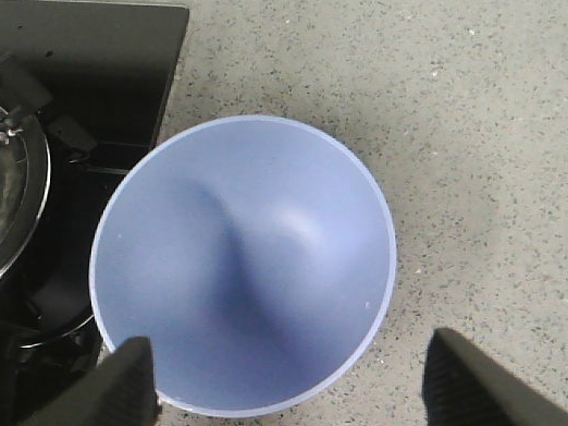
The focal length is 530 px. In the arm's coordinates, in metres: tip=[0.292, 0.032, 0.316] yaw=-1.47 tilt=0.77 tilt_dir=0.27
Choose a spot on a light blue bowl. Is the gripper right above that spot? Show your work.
Light blue bowl: pixel (244, 251)
Going straight down, the gripper lands at: (352, 415)
Error right in the image ≈ -0.058 m
Error up in the image ≈ 0.094 m
Image right, in the arm's axes = (cos(yaw), sin(yaw)) = (cos(-1.47), sin(-1.47)) = (0.101, -0.995)
Image up, in the arm's axes = (-sin(yaw), cos(yaw)) = (0.995, 0.101)
Move = error right × image right + error up × image up = -0.058 × (0.101, -0.995) + 0.094 × (0.995, 0.101) = (0.088, 0.067) m
New position = tip + move = (0.292, 0.032) + (0.088, 0.067) = (0.380, 0.099) m
Length of the move = √(0.088² + 0.067²) = 0.111 m
Lined up (within 0.02 m)? 0.111 ≥ 0.02, so no
